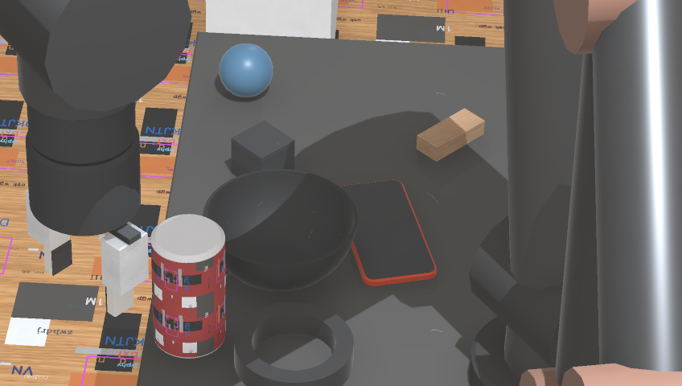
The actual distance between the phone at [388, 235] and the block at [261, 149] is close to 0.16 m.
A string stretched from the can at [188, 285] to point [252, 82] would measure 0.40 m.
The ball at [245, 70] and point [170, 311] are 0.40 m apart.
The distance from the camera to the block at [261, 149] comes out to 2.18 m.
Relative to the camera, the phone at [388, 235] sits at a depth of 2.14 m.
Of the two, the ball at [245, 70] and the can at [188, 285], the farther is the ball.
